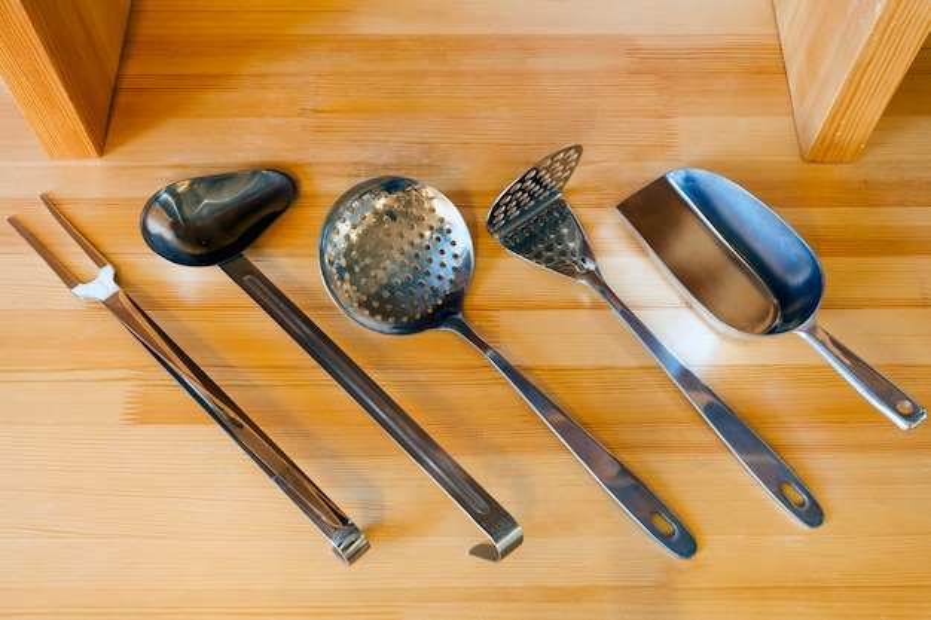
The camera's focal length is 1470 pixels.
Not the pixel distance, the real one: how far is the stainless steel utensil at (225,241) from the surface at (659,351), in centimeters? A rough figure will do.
Around 32 cm, point to point.
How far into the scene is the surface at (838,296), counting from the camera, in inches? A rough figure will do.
Approximately 42 in.
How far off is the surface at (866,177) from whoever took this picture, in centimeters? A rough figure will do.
112 cm, roughly.
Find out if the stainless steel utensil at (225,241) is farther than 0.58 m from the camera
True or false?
true
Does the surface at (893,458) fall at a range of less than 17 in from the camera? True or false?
false
